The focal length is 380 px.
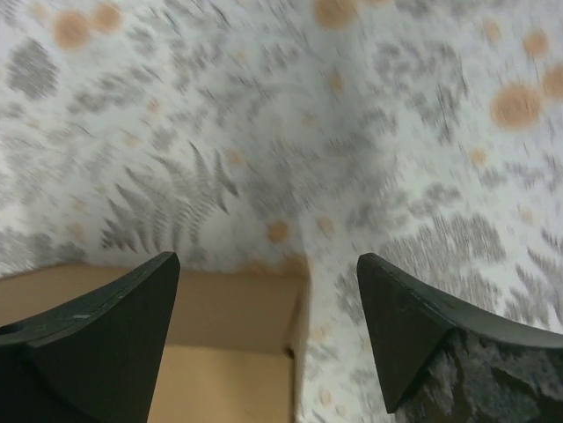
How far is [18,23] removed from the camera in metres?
0.384

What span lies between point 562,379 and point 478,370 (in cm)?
1.8

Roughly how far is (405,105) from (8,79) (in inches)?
15.88

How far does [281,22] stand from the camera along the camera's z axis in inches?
13.91

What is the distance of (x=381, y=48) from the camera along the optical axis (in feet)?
1.130

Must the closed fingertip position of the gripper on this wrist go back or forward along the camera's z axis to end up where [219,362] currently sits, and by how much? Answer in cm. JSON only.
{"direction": "forward", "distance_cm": 3.6}

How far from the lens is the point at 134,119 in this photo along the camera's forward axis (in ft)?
1.228

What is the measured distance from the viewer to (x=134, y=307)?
102mm

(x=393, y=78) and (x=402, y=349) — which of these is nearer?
(x=402, y=349)

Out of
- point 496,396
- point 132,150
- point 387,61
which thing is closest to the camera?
point 496,396

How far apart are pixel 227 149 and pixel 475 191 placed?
0.229m

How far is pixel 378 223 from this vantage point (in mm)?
352

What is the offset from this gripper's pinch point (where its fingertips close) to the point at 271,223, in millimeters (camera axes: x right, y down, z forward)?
(-4, -9, 214)

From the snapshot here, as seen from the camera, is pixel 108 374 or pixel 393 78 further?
pixel 393 78

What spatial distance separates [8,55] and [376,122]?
38.3 centimetres

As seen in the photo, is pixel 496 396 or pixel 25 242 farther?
pixel 25 242

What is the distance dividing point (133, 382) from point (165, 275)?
0.126ft

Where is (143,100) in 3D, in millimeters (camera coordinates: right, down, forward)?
(-136, -110, 372)

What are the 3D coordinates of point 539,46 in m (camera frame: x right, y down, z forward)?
(0.220, -0.141, 0.329)

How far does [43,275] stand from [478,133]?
1.335 ft

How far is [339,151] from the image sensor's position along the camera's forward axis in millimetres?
353

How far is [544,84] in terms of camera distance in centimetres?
33.0

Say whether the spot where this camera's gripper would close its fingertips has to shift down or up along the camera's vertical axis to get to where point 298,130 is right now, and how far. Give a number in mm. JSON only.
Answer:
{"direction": "up", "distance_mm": 95}

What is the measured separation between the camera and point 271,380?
184 millimetres

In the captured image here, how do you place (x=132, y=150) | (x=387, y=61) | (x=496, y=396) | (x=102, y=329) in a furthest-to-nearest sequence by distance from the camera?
(x=132, y=150) > (x=387, y=61) > (x=102, y=329) > (x=496, y=396)

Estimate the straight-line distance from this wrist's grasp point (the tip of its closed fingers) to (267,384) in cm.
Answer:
7.3

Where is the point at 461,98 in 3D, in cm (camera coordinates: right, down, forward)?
(15.8, -9.9, 33.9)
